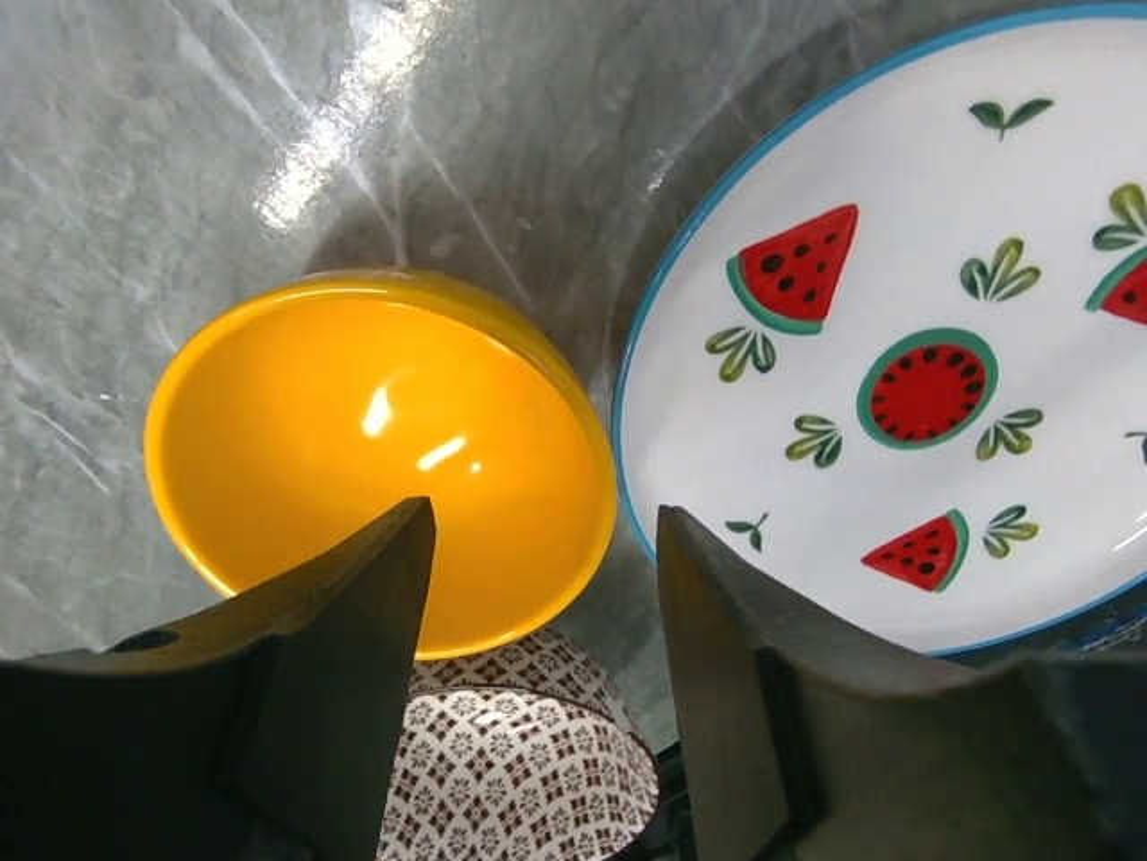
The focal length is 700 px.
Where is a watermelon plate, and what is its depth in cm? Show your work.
Position in the image: (913, 341)
Edges: (871, 436), (982, 340)
Size in the image = sqrt((982 - 871)^2 + (436 - 340)^2) = 147 px
True size: about 4.2 cm
Depth = focal length * true size / size in the image = 700 * 4.2 / 147 = 20.0 cm
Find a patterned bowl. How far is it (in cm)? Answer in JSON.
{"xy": [520, 763], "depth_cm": 29.0}
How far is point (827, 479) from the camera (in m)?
0.23
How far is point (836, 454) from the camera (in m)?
0.22
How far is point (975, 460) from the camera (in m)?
0.23
